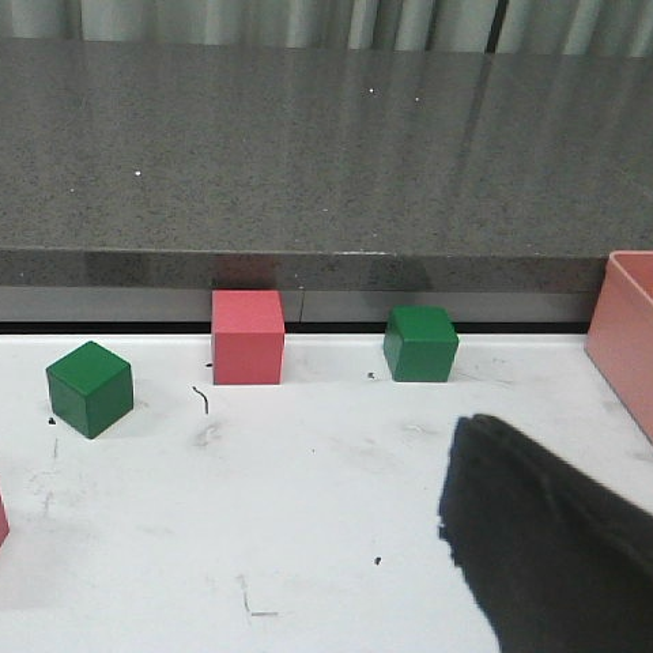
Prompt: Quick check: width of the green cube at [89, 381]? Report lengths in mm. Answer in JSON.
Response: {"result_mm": 72}

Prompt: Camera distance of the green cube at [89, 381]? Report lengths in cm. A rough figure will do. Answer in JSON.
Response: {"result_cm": 51}

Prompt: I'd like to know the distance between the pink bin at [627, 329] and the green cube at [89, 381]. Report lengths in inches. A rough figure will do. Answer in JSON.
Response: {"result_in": 18}

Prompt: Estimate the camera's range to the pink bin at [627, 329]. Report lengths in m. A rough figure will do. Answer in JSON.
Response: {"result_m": 0.56}

